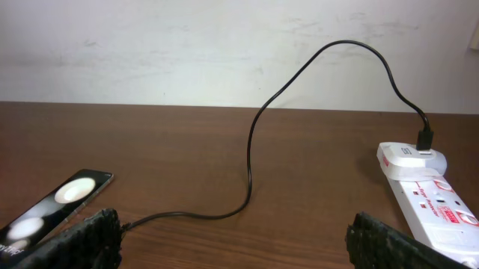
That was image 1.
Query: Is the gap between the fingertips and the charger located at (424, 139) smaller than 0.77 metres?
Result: yes
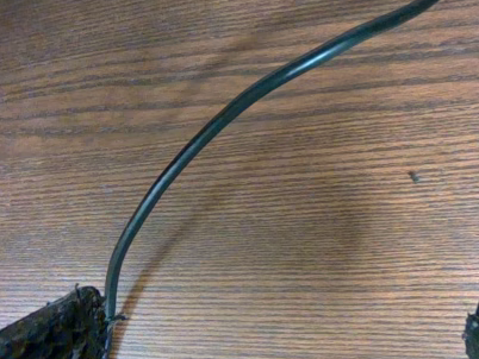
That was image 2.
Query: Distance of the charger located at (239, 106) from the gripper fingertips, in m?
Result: 0.087
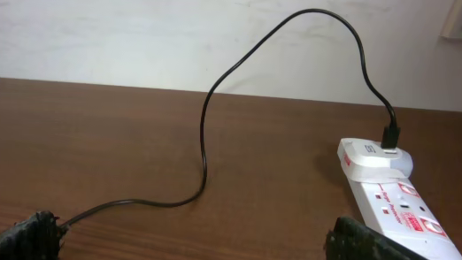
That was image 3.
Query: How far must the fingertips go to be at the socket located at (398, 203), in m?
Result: 0.308
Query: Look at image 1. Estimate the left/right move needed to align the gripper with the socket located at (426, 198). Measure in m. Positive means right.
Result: 0.230
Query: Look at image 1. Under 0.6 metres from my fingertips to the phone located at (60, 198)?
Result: yes
